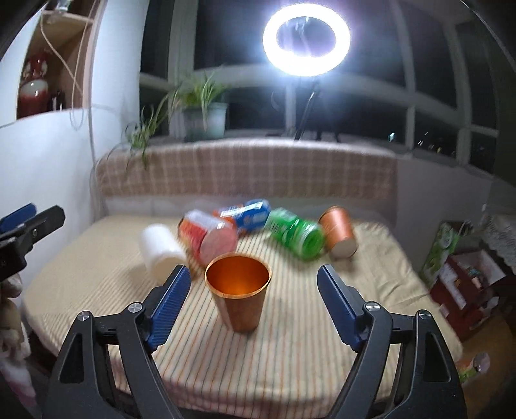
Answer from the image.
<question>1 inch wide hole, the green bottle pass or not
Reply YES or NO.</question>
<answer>NO</answer>
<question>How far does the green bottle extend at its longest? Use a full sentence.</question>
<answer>The actual length of the green bottle is close to 4.9 inches.</answer>
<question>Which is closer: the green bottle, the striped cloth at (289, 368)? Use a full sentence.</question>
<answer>The nearer to the camera, of the green bottle and the striped cloth at (289, 368), is the striped cloth.</answer>
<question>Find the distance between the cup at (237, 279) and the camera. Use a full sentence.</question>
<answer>Seen from the camera, the cup at (237, 279) lies at a depth of 9.4 inches.</answer>
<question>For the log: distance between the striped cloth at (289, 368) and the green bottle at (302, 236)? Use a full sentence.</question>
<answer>Measured point to point, the striped cloth at (289, 368) and the green bottle at (302, 236) are 8.5 inches apart.</answer>
